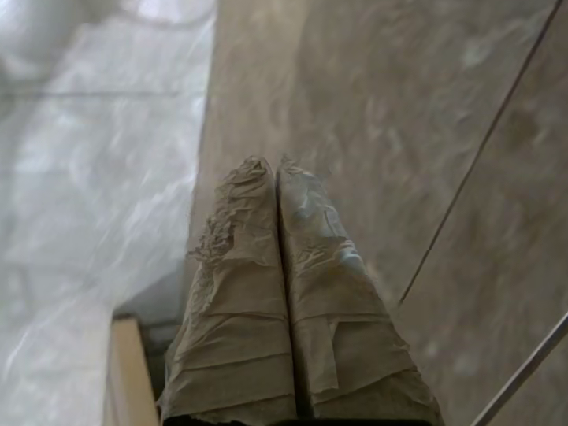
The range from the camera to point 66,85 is 0.62 m.
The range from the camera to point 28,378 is 0.98 m.
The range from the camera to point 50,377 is 1.01 m.
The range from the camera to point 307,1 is 0.44 m.
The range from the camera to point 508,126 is 0.26 m.
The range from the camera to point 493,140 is 0.27 m.
